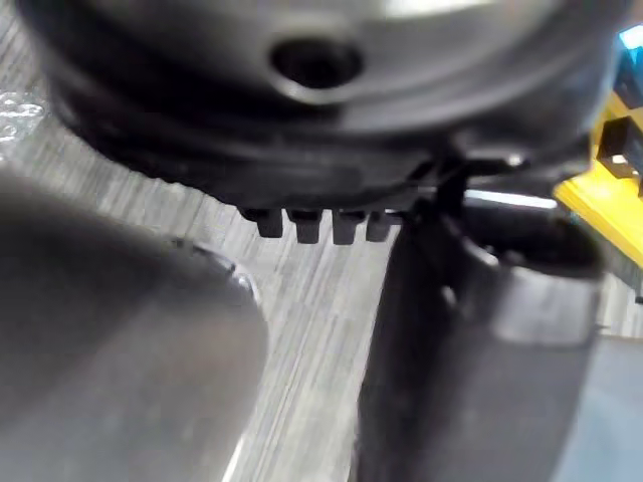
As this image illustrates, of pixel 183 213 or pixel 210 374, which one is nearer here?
pixel 210 374

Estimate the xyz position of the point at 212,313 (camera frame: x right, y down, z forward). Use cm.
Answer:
(-4.9, 2.3, 11.9)

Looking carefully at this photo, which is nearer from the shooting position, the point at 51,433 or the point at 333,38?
the point at 333,38

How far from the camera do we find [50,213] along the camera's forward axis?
0.246 ft

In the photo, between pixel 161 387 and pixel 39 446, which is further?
pixel 161 387

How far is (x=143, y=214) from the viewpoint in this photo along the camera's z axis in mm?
543

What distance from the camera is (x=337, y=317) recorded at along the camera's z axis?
73.8 cm

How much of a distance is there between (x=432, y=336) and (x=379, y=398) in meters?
0.024

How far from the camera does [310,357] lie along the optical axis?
2.367 feet

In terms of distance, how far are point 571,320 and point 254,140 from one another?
5.4 centimetres

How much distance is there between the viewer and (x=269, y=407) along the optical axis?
69.0 cm

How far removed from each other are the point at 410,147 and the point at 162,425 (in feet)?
0.316

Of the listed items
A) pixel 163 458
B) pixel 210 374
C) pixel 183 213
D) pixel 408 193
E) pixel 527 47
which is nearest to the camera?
pixel 527 47

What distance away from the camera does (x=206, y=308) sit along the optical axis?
4.69 inches

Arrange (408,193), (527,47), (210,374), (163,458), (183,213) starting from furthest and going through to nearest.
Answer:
(183,213), (210,374), (163,458), (408,193), (527,47)

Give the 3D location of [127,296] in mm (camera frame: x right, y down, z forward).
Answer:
(-51, 10, 74)

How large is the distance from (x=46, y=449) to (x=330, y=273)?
25.74 inches

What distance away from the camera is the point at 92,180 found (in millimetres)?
508

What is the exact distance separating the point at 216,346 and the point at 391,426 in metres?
0.079

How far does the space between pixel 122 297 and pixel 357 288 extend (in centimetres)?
69.3

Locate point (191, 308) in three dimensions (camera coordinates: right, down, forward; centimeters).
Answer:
(-5.2, 1.9, 10.9)

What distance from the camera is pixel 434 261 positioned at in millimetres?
51

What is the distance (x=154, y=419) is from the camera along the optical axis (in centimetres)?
7.8
